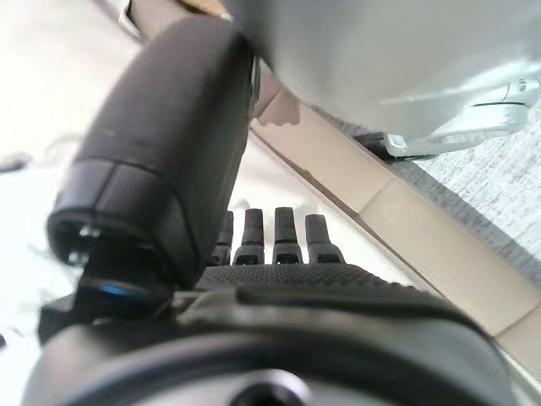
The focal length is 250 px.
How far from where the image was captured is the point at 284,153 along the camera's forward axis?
0.39 meters

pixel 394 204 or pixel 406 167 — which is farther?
pixel 406 167

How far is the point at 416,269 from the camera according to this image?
0.34 m

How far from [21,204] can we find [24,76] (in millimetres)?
238

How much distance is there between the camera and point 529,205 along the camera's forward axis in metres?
0.43

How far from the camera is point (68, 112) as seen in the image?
343 millimetres

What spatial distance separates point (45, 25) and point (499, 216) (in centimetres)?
81.2

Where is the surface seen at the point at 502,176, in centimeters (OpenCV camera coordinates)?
(43.7, -4.3, 43.7)

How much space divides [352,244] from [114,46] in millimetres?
447

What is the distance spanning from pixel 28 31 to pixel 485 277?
2.376ft

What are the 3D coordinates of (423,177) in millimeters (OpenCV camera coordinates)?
(330, -46, 488)

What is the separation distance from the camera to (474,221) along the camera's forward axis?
0.47m

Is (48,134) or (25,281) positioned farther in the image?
(48,134)

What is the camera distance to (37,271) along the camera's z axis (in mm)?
246

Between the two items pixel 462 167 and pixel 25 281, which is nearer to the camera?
pixel 25 281

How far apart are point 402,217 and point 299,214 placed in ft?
0.51

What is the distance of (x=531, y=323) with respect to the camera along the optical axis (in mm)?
305

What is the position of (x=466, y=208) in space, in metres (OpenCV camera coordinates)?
(0.397, 0.013, 0.468)

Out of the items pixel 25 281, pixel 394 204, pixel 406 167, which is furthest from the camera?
pixel 406 167

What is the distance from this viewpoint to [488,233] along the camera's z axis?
0.46 meters

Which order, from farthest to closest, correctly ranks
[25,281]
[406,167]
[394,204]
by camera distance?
[406,167] → [394,204] → [25,281]

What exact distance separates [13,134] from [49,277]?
0.25 m

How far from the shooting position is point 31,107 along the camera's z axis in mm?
356
